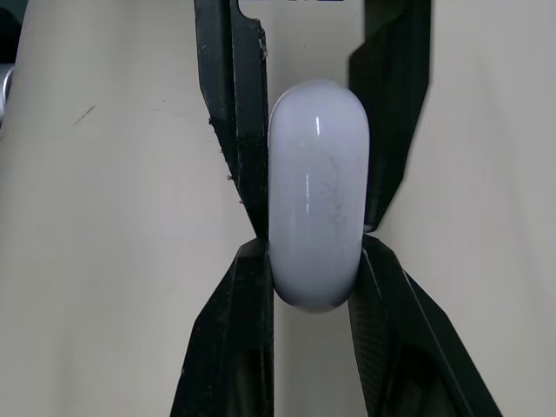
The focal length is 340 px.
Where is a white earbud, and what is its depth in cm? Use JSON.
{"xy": [319, 125], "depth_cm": 6.8}
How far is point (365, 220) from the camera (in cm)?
8.9
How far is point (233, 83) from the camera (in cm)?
7.5
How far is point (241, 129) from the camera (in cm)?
7.6
